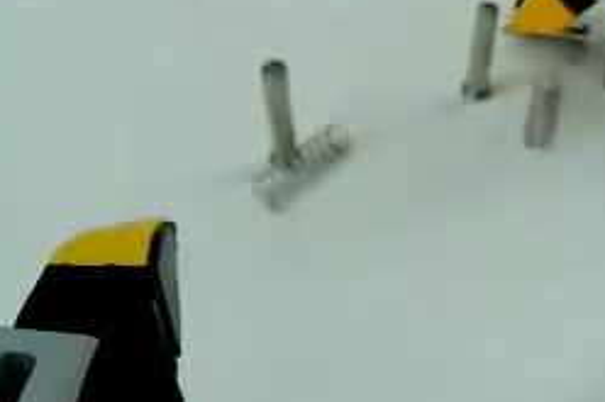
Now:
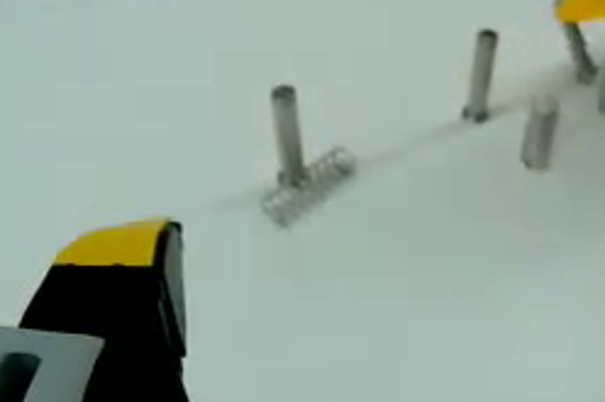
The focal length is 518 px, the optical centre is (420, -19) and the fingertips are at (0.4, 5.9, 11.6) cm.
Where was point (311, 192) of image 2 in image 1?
[304, 173]
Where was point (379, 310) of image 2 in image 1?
[376, 296]
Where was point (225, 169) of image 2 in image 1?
[216, 148]
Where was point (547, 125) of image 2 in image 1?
[551, 102]
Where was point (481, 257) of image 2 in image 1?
[482, 240]
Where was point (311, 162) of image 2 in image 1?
[303, 141]
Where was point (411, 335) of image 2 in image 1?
[409, 322]
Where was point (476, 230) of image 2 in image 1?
[477, 211]
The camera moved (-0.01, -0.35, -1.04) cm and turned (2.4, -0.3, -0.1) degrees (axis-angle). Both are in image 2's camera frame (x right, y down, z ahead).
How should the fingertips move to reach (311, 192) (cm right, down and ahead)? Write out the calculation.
In image 1: (304, 173)
Lens distortion: too large to triangulate
Depth by eye: about 23.7 cm
Right of the camera: about -5.4 cm
Down from the camera: about 10.5 cm
Offset = (right, down, depth) - fingertips = (-5.4, 10.5, 23.7) - (0.4, 5.9, 11.6) = (-5.8, 4.6, 12.1) cm
Between the fingers? no
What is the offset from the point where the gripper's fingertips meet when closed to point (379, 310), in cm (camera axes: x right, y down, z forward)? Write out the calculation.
In image 1: (376, 296)
Lens distortion: too large to triangulate
Depth by eye: about 18.1 cm
Right of the camera: about -1.7 cm
Down from the camera: about 13.5 cm
Offset = (right, down, depth) - fingertips = (-1.7, 13.5, 18.1) - (0.4, 5.9, 11.6) = (-2.1, 7.6, 6.5) cm
Between the fingers? no
